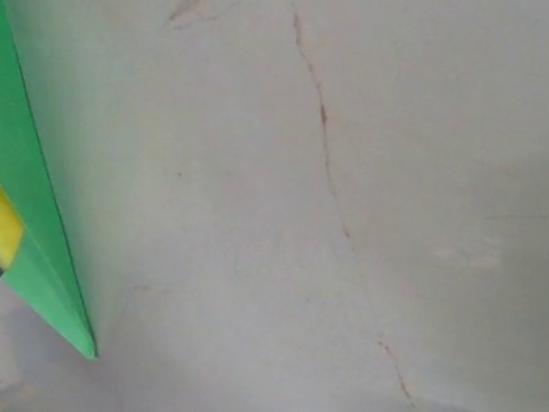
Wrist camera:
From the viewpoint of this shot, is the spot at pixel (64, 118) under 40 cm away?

yep

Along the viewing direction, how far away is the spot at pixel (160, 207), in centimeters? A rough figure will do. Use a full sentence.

From where the picture was taken, the spot at pixel (160, 207) is about 17 cm away.

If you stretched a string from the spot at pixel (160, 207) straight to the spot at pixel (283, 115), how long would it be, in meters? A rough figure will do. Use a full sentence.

The Euclidean distance from the spot at pixel (160, 207) to the spot at pixel (283, 115) measures 0.06 m.

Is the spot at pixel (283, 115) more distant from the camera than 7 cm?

yep

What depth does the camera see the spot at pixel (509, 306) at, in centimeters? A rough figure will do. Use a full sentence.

The spot at pixel (509, 306) is at a depth of 10 cm.

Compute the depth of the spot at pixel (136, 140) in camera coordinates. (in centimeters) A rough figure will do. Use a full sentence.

The depth of the spot at pixel (136, 140) is 16 cm.

